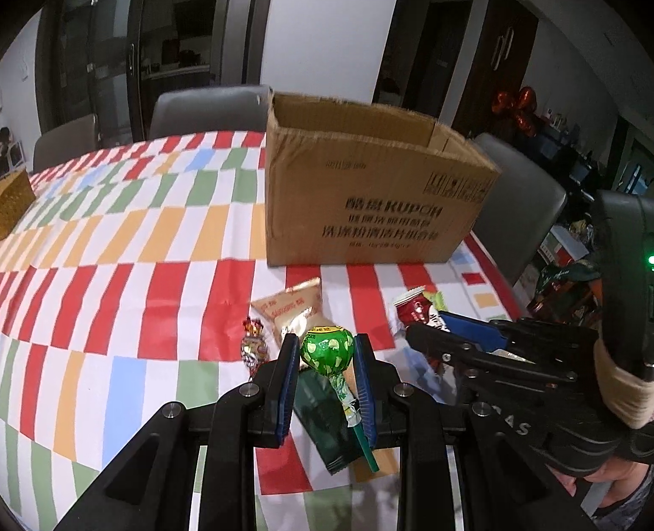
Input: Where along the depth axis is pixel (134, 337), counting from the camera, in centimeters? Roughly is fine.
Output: 19
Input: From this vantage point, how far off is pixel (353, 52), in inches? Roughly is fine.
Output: 38
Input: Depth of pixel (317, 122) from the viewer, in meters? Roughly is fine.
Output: 0.29
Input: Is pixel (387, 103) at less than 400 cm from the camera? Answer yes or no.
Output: yes
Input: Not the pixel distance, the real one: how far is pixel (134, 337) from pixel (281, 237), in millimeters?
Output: 172
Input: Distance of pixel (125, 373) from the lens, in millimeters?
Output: 161
